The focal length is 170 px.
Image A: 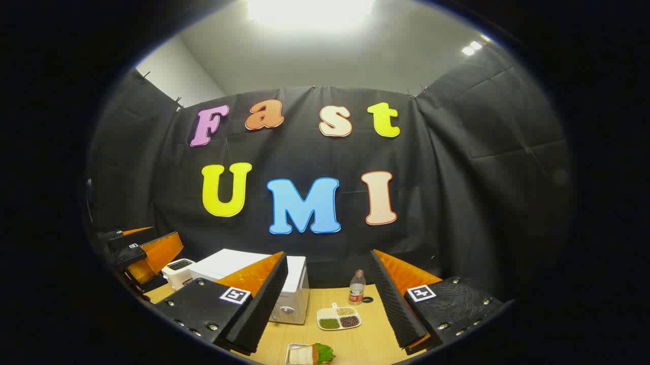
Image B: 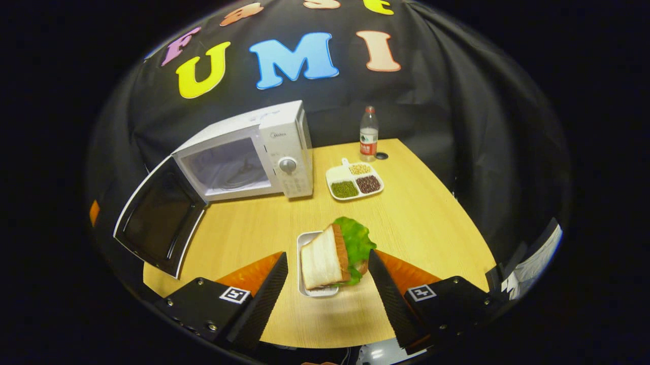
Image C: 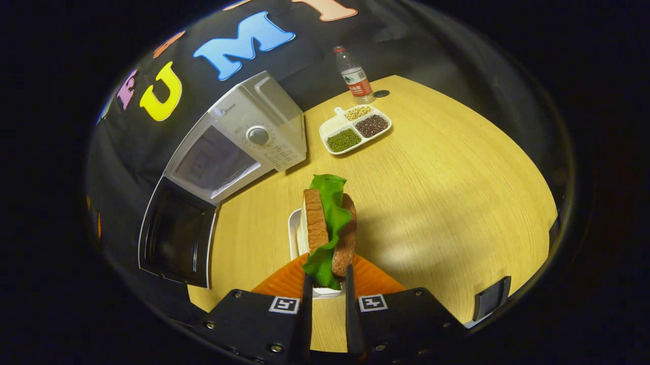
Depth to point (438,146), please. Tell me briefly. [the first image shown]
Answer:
Maybe 71.1 cm.
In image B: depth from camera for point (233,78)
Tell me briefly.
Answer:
Somewhere near 43.3 cm.
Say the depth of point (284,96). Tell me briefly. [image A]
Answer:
I'd estimate 80.0 cm.
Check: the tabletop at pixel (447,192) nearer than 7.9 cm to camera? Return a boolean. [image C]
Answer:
false
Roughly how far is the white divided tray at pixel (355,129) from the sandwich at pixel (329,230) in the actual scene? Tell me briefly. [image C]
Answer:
roughly 29.0 cm
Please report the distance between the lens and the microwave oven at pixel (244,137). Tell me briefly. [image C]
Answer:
About 27.9 cm from the camera.
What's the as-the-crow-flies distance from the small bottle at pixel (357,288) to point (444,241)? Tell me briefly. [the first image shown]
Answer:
I'd say 53.1 cm.
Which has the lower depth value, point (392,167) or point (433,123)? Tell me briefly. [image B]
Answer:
Point (392,167), by the look of it.
